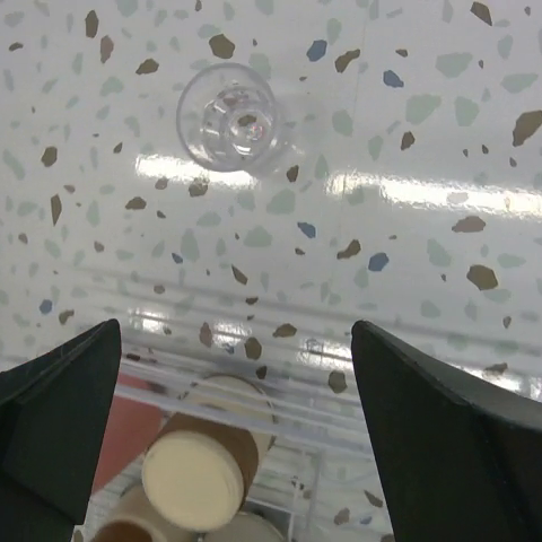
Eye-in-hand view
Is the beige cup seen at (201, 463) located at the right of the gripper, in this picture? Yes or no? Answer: no
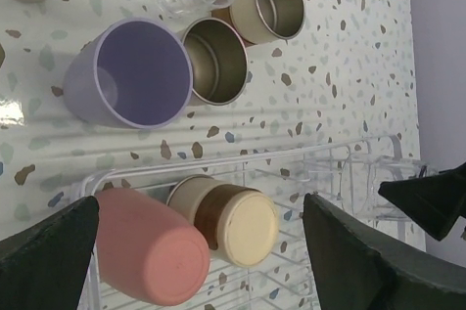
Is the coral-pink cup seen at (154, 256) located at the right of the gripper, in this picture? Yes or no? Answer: no
